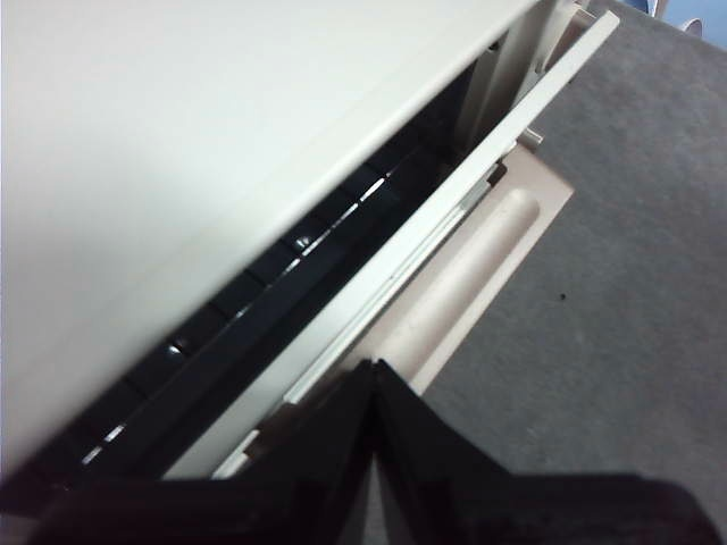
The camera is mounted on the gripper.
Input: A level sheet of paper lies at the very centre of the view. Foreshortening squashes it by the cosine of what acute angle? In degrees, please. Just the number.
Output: 28
